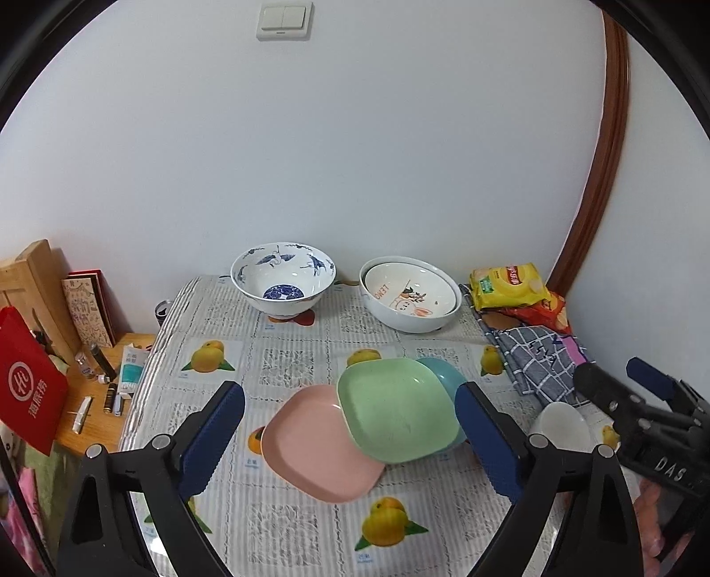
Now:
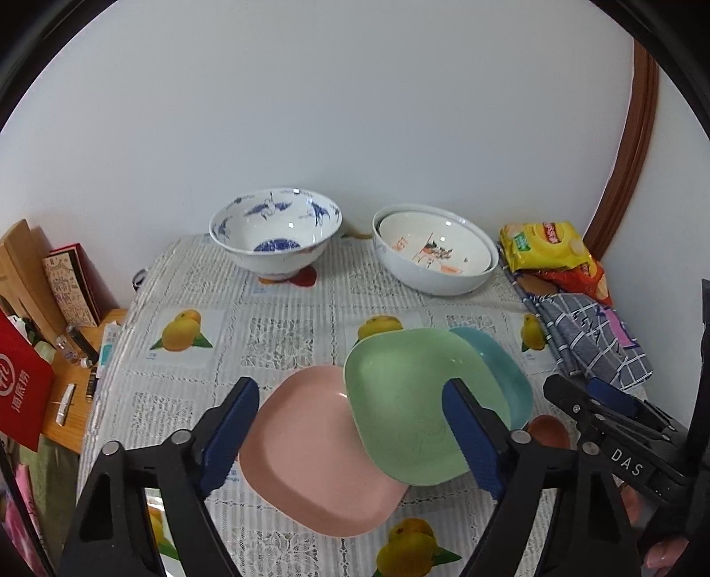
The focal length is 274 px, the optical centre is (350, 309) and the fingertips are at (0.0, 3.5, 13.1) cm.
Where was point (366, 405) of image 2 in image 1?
[354, 413]
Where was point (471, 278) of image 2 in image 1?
[438, 319]
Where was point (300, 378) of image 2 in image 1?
[303, 394]
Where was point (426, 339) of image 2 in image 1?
[399, 366]
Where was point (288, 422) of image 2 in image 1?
[296, 425]
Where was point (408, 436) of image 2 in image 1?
[382, 432]
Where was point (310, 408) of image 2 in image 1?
[312, 415]
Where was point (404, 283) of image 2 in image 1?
[383, 323]
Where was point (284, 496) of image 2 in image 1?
[293, 477]
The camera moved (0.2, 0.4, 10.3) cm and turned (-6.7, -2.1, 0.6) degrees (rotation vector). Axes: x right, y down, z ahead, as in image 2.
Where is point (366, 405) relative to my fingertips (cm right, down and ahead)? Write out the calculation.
In image 1: (354, 413)
Lens distortion: too large to triangulate
Depth by eye ≈ 21.3 cm
Right of the camera ≈ 1.3 cm
Down from the camera ≈ 7.8 cm
From the fingertips = (right, down, depth) − fingertips = (1.3, 7.8, 21.3) − (0.0, 3.5, 13.1) = (1.3, 4.3, 8.2) cm
Between the fingers? no
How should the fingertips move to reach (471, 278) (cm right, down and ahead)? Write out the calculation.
In image 1: (438, 319)
Lens distortion: too large to triangulate
Depth by eye ≈ 31.7 cm
Right of the camera ≈ 15.0 cm
Down from the camera ≈ -3.8 cm
From the fingertips = (right, down, depth) − fingertips = (15.0, -3.8, 31.7) − (0.0, 3.5, 13.1) = (15.0, -7.3, 18.6) cm
Between the fingers? no
